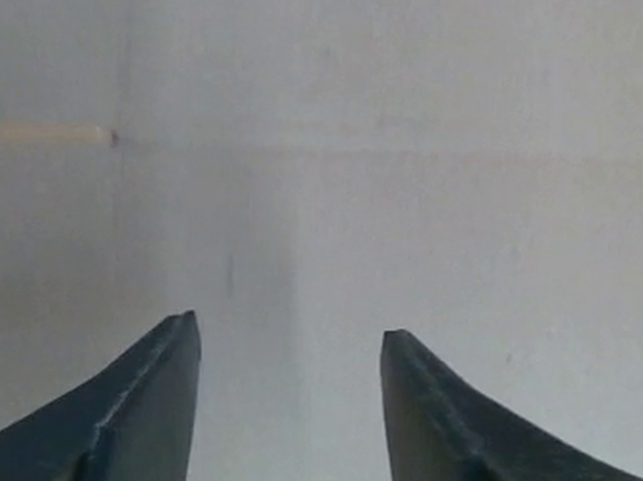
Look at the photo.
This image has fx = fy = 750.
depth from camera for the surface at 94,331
Estimated at 19.1 centimetres.

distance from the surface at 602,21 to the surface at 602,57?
About 1.4 centimetres apart.

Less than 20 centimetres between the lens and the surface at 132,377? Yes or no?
Yes

